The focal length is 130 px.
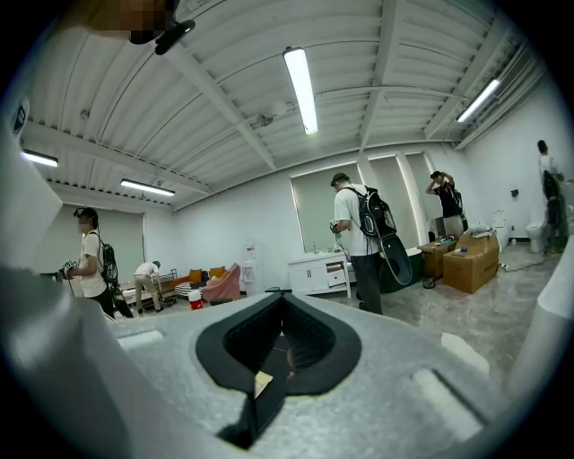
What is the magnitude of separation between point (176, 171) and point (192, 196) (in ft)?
4.320

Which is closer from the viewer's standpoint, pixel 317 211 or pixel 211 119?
pixel 211 119

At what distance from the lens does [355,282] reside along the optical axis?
2.394m

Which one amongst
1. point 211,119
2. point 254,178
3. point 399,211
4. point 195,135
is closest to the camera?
point 211,119

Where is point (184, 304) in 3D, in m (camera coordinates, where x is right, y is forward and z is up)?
(-2.358, 2.542, -1.818)

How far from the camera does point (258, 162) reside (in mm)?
2852

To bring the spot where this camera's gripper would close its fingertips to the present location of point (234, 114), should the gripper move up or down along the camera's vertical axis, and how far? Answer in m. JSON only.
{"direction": "up", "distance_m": 1.463}

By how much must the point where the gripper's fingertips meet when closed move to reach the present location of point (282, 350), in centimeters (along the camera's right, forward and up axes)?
(0.3, 27.7, -37.8)

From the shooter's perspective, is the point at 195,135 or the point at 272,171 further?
the point at 272,171

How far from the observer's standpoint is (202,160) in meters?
2.277

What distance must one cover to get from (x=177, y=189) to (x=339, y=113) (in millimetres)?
4080

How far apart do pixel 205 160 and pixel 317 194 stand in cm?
243.2

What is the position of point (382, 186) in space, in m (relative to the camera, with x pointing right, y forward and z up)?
(2.171, 2.569, 0.898)

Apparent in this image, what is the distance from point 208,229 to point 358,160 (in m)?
4.153

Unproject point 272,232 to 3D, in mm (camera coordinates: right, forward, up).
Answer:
(-270, 3038, -115)

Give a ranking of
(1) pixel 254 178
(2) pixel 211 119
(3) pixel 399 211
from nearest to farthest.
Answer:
1. (2) pixel 211 119
2. (3) pixel 399 211
3. (1) pixel 254 178

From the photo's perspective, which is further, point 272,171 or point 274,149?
point 272,171

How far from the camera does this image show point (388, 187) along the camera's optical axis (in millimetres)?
2530

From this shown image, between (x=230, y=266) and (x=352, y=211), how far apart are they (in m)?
3.068

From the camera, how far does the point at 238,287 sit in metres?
2.217

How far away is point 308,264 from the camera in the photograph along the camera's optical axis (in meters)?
2.241

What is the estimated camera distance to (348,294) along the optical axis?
202.0cm

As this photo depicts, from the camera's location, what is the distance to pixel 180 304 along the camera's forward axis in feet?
8.264

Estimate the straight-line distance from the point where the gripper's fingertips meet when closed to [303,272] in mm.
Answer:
2281

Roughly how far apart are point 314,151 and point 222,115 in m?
1.923

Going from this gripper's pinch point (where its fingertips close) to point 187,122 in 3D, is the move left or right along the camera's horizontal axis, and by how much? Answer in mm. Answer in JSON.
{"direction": "left", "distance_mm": 1331}

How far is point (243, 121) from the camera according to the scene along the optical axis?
1514 mm
